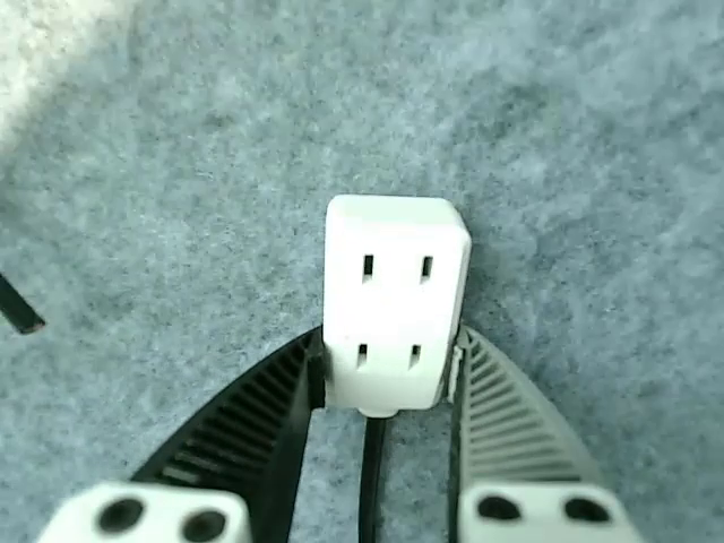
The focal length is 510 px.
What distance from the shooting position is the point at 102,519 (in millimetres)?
71

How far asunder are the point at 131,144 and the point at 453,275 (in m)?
0.079

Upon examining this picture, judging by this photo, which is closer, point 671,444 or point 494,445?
point 494,445

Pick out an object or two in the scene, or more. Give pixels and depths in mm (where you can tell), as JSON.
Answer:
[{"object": "outlet block", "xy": [396, 296], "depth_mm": 110}, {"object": "black cord", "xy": [372, 488]}]

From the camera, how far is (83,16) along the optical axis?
0.110m

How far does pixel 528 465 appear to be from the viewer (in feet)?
0.276

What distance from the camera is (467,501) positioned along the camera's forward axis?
0.075 m

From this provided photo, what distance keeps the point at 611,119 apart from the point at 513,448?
0.238 ft

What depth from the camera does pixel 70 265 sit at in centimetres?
13.1

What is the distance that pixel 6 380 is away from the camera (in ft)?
0.474

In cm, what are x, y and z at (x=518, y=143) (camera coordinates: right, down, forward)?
(3.5, -2.9, 11.3)

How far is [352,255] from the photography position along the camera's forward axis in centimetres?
10.5

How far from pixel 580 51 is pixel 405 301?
0.208 feet

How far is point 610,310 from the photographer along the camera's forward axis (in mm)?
127

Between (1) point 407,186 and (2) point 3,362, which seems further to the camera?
(2) point 3,362

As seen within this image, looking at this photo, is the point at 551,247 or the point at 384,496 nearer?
the point at 551,247

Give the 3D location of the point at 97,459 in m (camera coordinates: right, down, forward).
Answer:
(-0.079, 0.056, 0.153)
